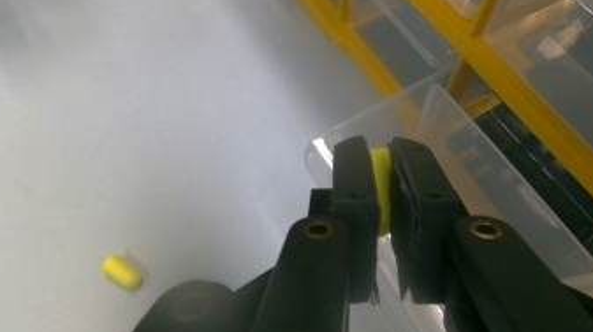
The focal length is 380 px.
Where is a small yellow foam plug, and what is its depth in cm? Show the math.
Location: (118, 269)
Edges: (105, 260), (139, 285)
Apparent span = √((139 − 105)² + (285 − 260)²) = 42 px
Real span ≈ 2.7 cm
Depth = focal length × real span / apparent span = 380 × 2.7 / 42 = 24.4 cm
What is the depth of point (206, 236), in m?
0.258
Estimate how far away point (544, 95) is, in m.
0.168
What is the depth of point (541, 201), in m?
0.168
